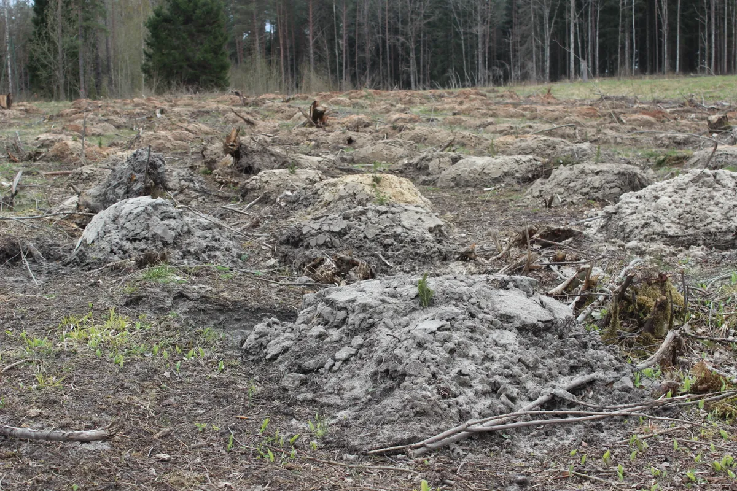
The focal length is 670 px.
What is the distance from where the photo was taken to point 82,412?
2783mm

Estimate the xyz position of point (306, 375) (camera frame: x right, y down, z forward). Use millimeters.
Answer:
(-287, 605, 3135)

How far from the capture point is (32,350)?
333 cm

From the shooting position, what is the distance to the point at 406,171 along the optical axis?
9289 mm

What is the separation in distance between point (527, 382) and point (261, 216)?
4177mm

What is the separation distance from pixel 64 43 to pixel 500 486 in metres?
33.4

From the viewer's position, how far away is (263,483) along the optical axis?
7.74ft

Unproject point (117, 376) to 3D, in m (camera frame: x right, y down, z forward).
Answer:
(-1.17, 0.61, 3.13)

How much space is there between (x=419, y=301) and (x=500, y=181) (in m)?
5.38

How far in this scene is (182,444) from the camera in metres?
2.61

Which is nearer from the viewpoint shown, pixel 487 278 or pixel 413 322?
pixel 413 322

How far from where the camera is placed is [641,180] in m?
7.51

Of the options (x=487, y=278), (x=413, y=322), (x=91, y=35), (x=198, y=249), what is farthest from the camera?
(x=91, y=35)

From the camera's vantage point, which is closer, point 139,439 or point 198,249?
point 139,439

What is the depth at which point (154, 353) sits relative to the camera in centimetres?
339

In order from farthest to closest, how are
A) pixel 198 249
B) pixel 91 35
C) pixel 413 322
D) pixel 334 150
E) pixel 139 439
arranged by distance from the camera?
pixel 91 35 → pixel 334 150 → pixel 198 249 → pixel 413 322 → pixel 139 439

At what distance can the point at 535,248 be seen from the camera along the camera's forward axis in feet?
17.6

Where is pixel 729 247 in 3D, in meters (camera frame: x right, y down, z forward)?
(2.85, 0.01, 5.32)

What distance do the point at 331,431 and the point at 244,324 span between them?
1328 mm

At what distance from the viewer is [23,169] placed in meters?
9.12

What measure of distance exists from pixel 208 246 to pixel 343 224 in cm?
110

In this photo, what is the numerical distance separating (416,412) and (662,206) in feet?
13.1

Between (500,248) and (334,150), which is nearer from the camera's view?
(500,248)
